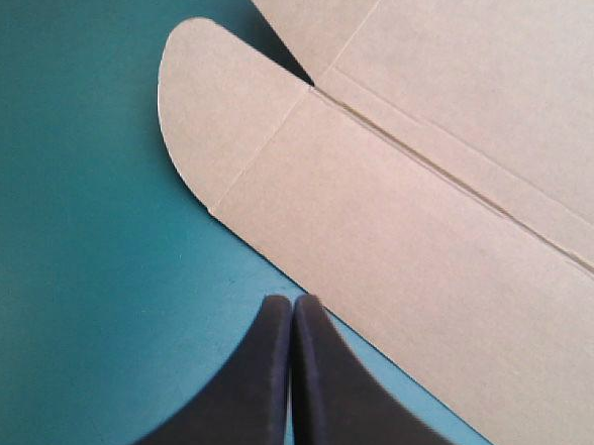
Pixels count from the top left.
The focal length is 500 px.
Input: Which of the two, point (352,202) or point (96,87), is further from the camera?
Output: point (96,87)
Input: camera to point (486,234) distance pls
Report lengths in cm.
Output: 26.1cm
Input: How far off is point (34,193) from whoever took this picture? Report lengths in cm.
Output: 28.6cm
Input: Estimate depth: point (558,324). Report lengths in cm.
Output: 25.0cm
Input: Please report the distance between the lens and point (498,315). Report lengths in cm.
Output: 25.3cm
